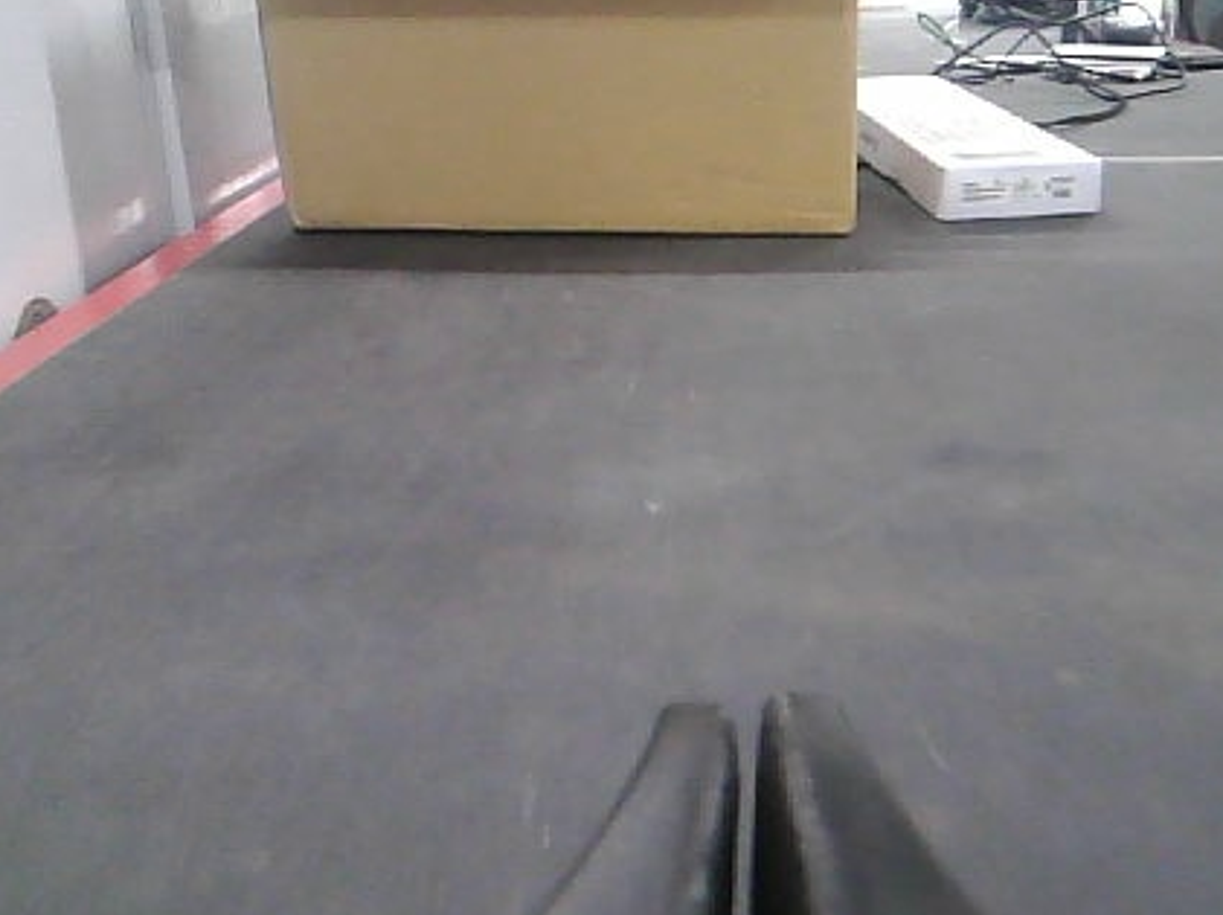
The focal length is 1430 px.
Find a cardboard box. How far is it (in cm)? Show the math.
Position in the image: (486, 65)
Opposite edges: (268, 68), (855, 68)
Apparent span = 855 - 268 = 587 px
Actual span ≈ 44.2 cm
Depth = focal length * actual span / apparent span = 1430 * 44.2 / 587 = 107.7 cm
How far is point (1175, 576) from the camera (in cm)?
56.6
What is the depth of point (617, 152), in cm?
111.1
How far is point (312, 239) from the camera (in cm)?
112.6
